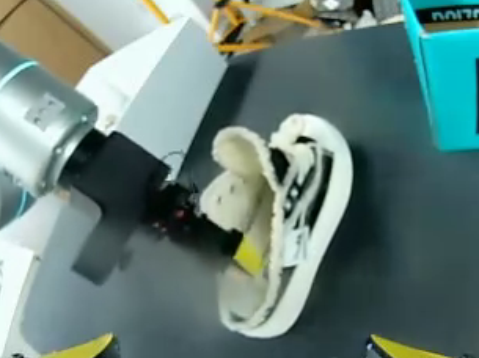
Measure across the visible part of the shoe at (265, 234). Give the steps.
Physical size ≈ 23.2 cm
Edges: (242, 333), (295, 114)
Apparent size = √((295 - 242)² + (333 - 114)²) = 225 px
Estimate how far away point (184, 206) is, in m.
0.268
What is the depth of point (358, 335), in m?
0.289
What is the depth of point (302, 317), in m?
0.326
